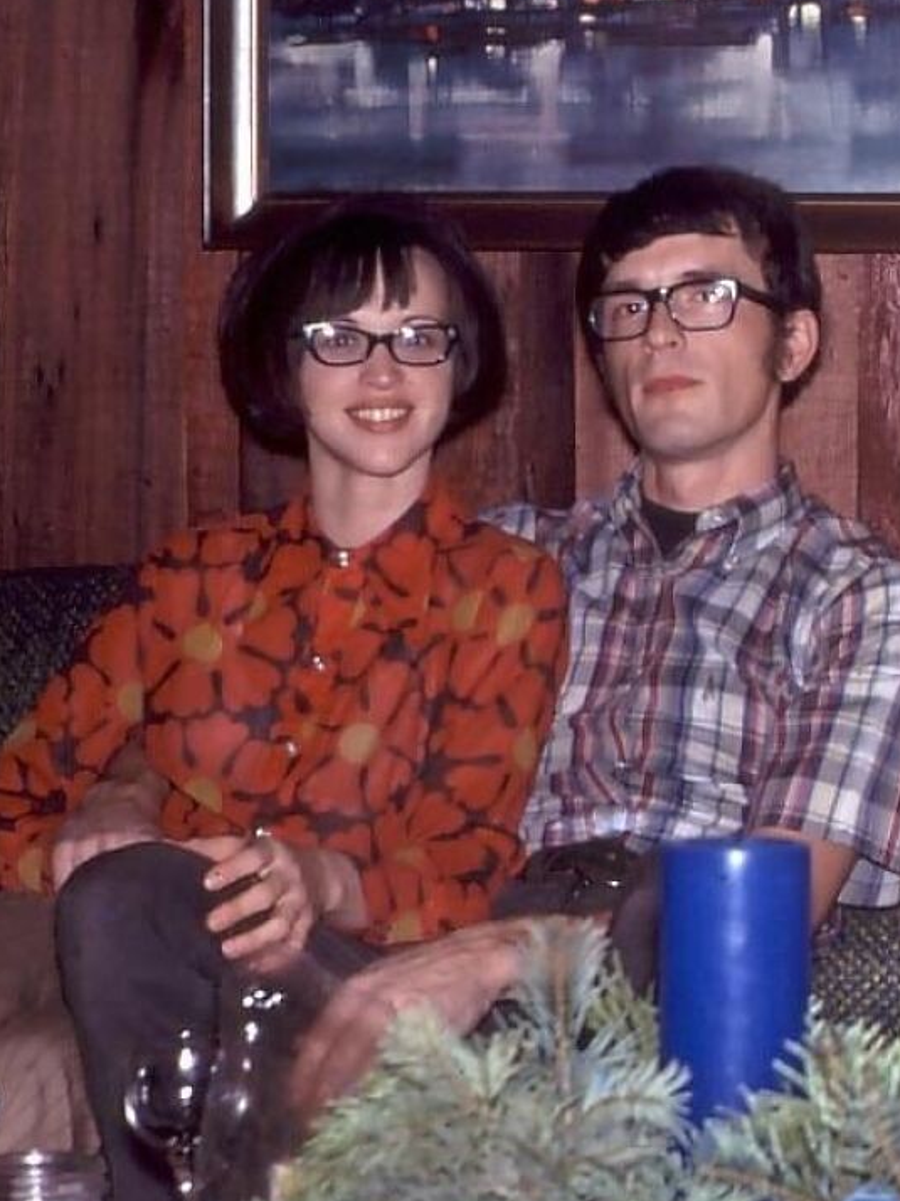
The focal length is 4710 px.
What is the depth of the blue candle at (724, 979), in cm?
195.7
